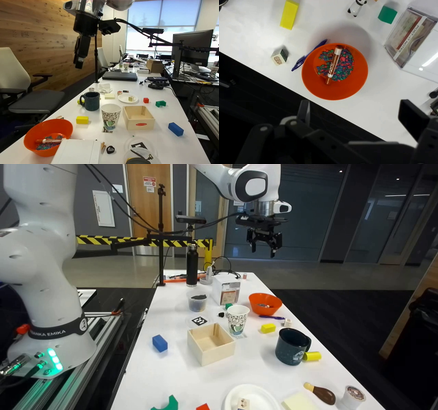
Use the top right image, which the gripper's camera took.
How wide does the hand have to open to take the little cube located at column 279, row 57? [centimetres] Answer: 5 cm
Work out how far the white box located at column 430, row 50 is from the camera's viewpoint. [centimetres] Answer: 33 cm
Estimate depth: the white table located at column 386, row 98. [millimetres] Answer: 576 mm
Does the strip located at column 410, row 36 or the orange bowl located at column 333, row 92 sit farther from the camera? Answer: The orange bowl
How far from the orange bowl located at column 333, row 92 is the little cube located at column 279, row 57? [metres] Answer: 0.19 m
